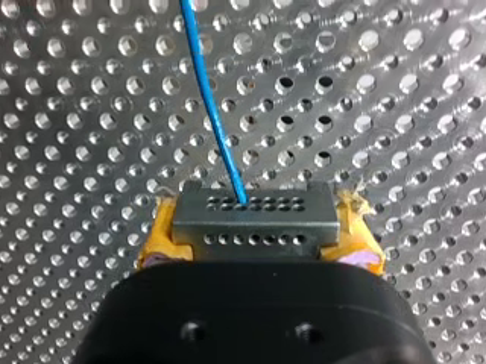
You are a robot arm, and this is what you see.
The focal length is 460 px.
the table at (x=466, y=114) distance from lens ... 21.6 centimetres.
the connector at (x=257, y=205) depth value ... 12.9 centimetres.
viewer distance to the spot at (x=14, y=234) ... 30.3 centimetres.
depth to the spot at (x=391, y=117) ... 22.3 centimetres.
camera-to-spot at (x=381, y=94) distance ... 21.9 centimetres.
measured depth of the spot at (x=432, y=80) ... 21.2 centimetres.
